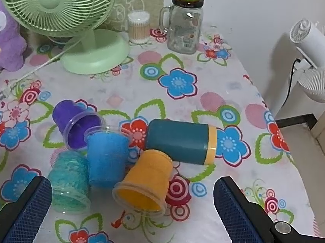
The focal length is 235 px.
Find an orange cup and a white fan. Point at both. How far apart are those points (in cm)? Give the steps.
Orange cup: at (145, 180), depth ~ 29.5 cm
White fan: at (324, 62), depth ~ 53.7 cm
Offset across the image ~ 63.9 cm
Depth offset = 53.7 - 29.5 = 24.2 cm
Total distance = sqrt(offset across the image**2 + depth offset**2) = sqrt(63.9**2 + 24.2**2) = 68.3 cm
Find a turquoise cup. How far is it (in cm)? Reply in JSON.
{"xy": [69, 180], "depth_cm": 30.4}
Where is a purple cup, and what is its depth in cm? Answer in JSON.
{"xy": [75, 123], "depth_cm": 36.5}
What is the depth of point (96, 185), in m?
0.33
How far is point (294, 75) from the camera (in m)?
0.64
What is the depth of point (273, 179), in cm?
34.1
